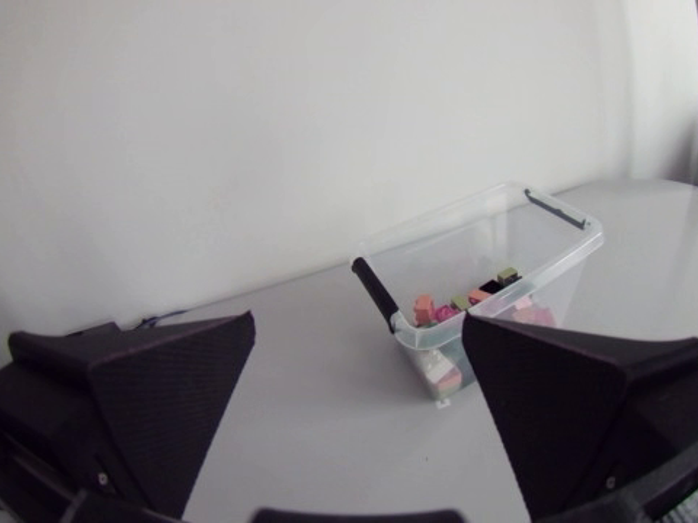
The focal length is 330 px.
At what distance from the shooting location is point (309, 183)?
61.5 cm

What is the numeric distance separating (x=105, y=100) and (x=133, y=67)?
8.8 centimetres

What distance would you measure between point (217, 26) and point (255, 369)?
23.40 inches

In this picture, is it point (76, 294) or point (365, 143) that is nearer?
point (365, 143)

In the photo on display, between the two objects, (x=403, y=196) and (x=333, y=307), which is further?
(x=403, y=196)

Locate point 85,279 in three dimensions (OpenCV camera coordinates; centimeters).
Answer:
(-66.4, 6.0, 63.5)

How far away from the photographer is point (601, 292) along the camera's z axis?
435 millimetres

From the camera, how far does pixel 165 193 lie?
1.877 ft

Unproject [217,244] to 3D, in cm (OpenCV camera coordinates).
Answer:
(-27.5, -3.2, 65.1)

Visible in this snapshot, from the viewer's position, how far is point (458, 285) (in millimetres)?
503

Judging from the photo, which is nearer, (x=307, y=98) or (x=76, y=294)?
(x=307, y=98)

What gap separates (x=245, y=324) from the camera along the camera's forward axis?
10.4 cm

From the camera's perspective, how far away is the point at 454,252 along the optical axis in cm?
47.0

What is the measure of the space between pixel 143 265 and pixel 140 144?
276 millimetres

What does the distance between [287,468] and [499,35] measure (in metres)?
0.824

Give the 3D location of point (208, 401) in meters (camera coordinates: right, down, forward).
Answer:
(-0.039, 0.039, 0.079)

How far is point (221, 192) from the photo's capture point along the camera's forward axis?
594 millimetres

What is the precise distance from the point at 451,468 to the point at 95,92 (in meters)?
0.834

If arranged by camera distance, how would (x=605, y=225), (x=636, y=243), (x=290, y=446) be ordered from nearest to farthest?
(x=290, y=446), (x=636, y=243), (x=605, y=225)

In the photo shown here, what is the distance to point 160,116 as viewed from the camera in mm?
492

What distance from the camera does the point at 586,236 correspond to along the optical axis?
1.008ft

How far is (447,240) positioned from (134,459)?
452mm

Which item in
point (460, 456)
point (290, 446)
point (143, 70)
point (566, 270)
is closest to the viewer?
point (566, 270)
